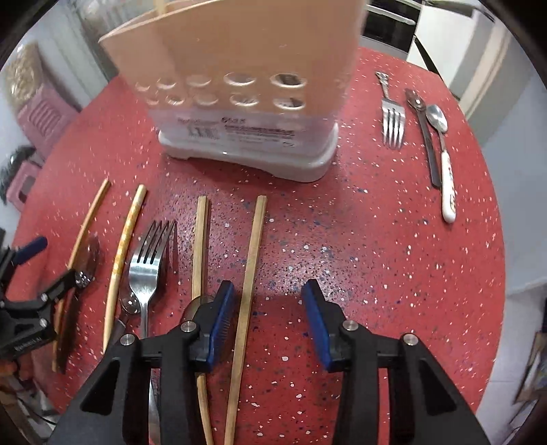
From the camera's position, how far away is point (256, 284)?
134 mm

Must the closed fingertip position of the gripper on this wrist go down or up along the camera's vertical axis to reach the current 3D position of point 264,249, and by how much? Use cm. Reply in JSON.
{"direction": "up", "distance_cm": 2.6}

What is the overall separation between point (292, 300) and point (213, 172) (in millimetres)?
117

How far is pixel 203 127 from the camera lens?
12.5cm

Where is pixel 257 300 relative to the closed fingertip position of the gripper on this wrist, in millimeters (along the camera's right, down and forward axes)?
(-8, 6, 1)

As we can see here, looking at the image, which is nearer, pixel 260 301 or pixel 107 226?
pixel 260 301

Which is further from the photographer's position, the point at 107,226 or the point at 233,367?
the point at 107,226

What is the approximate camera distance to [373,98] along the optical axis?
194mm

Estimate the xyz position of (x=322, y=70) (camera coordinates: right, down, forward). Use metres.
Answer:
(0.023, -0.070, 0.067)

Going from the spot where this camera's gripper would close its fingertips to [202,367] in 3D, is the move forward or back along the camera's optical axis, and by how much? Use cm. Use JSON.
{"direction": "back", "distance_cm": 6.8}

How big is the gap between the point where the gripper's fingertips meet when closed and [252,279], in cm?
1.3

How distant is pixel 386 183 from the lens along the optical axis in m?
0.154

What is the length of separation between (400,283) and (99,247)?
0.831 ft

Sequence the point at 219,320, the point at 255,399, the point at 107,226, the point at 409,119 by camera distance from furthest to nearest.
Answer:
1. the point at 409,119
2. the point at 107,226
3. the point at 255,399
4. the point at 219,320

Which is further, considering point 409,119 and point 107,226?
point 409,119

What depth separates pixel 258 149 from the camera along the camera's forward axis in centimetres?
13.4

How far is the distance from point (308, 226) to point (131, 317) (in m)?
0.149

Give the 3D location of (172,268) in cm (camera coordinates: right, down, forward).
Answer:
(-6.9, 2.5, 13.9)

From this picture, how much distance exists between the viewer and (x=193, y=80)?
0.278ft

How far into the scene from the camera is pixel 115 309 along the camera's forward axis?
129 mm

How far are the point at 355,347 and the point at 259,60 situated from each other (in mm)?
121

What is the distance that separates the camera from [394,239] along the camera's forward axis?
0.138 meters

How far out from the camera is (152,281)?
124 millimetres

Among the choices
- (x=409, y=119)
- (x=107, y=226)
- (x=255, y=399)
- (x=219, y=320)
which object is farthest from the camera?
(x=409, y=119)

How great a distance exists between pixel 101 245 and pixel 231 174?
5.42 inches

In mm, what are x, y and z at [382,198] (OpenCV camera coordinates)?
(93, -29, 150)

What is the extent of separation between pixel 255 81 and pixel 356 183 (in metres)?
0.112
